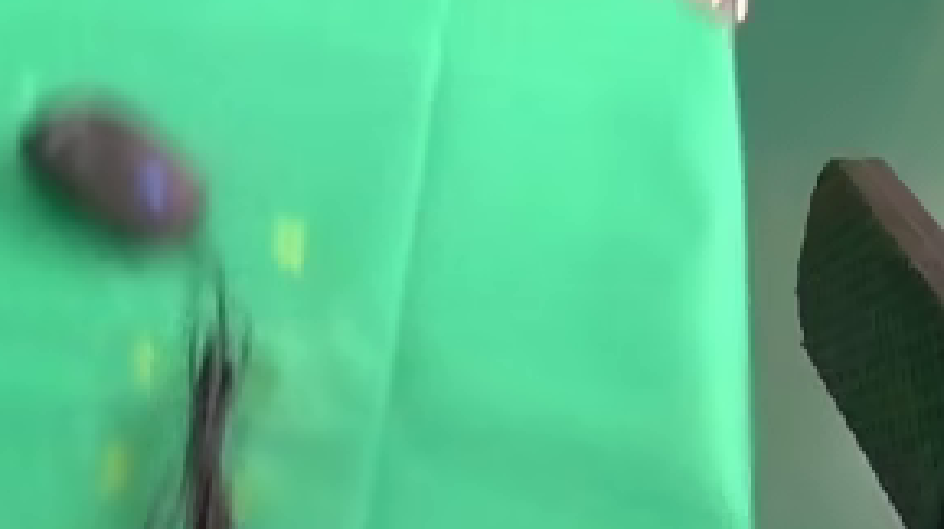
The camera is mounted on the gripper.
At full length, the mouse at (109,164) measures close to 96 millimetres.
From the image, the width of the mouse at (109,164) is estimated at 56 millimetres.
From where the picture was taken, the mouse at (109,164) is about 676 millimetres away.
